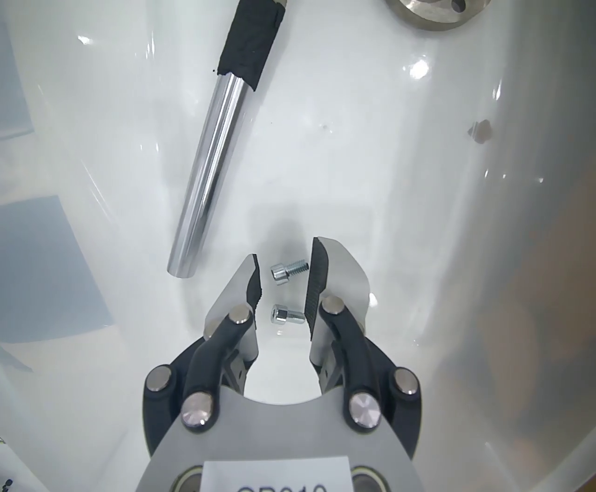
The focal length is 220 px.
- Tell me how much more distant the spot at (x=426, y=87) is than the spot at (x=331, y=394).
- Approximately 46 mm.
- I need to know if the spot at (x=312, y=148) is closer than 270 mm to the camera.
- Yes.
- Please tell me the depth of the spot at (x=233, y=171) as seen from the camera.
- I'd say 126 mm.
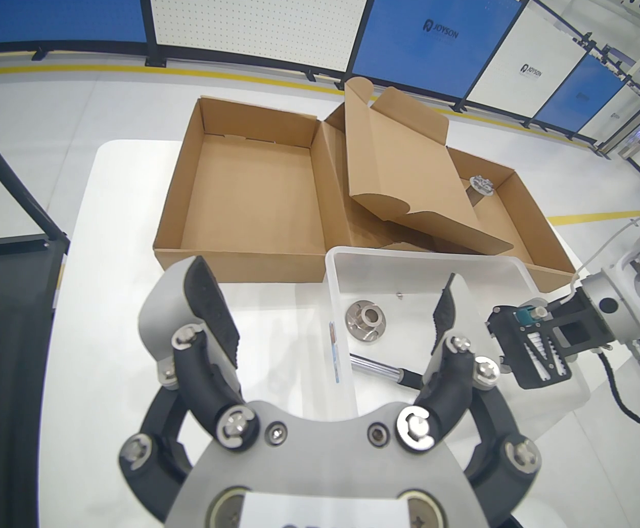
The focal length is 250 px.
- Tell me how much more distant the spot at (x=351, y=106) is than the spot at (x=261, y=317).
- Approximately 111 mm.
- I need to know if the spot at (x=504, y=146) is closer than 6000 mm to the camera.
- Yes.
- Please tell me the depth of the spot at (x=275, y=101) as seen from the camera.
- I'd say 1641 mm.
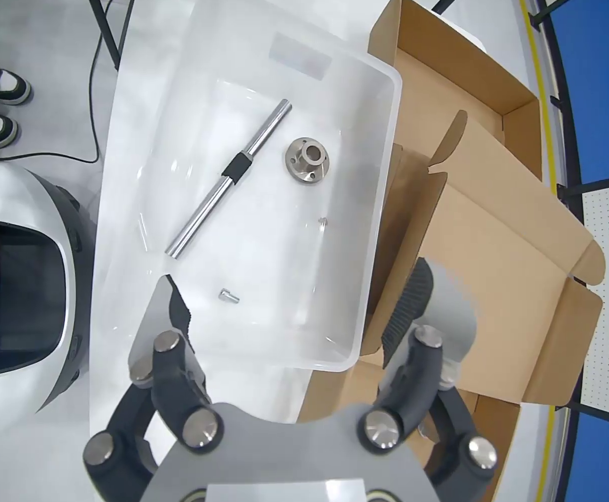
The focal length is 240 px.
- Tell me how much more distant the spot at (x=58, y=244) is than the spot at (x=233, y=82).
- Approximately 185 mm.
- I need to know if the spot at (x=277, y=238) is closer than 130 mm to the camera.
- No.
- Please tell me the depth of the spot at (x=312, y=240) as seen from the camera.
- I'd say 297 mm.
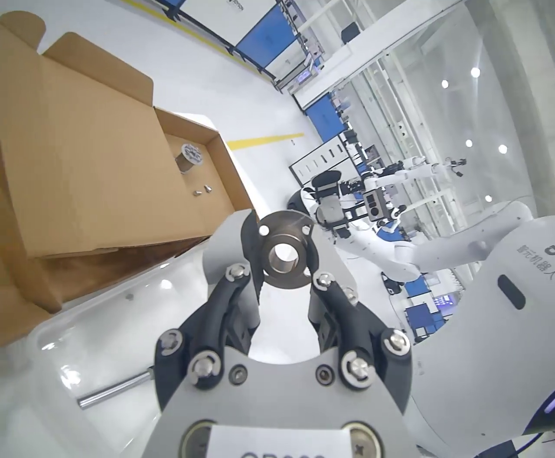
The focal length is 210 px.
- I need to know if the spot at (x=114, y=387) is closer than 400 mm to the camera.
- Yes.
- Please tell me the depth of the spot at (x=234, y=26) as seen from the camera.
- I'd say 2602 mm.
